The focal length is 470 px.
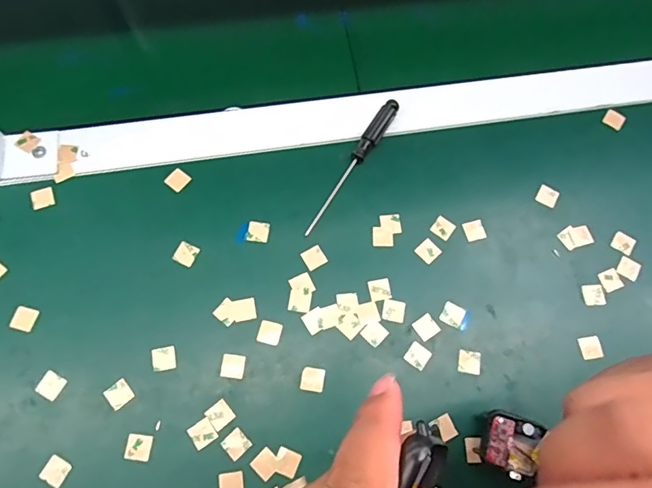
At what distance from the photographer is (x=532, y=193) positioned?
0.382 m

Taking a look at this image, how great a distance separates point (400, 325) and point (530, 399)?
10.1 cm

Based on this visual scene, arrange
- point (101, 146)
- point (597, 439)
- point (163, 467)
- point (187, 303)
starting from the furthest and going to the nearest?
point (101, 146)
point (187, 303)
point (163, 467)
point (597, 439)

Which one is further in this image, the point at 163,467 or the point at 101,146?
the point at 101,146

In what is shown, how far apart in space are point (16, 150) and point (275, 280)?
22.8cm

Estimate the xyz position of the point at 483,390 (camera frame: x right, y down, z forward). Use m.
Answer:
(0.110, 0.102, 0.333)

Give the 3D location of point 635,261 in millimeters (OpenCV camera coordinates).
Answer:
(238, 13, 366)

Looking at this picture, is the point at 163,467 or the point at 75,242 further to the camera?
the point at 75,242

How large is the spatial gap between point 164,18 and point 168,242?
0.563m

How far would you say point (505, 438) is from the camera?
0.316 meters

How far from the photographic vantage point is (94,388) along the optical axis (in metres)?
0.322

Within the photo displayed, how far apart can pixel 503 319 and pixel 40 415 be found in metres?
0.328

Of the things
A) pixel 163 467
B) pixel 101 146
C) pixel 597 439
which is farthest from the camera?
pixel 101 146

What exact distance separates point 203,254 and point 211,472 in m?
0.149

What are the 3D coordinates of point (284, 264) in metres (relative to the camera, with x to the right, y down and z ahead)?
(-0.031, 0.016, 0.355)

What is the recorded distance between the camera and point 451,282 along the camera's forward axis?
1.170 feet

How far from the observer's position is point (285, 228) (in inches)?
14.34

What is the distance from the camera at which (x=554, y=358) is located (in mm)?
340

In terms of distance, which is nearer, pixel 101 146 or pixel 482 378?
pixel 482 378

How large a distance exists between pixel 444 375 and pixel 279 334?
120mm

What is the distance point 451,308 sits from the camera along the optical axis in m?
0.350

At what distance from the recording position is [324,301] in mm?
347

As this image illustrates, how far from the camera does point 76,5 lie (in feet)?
1.946
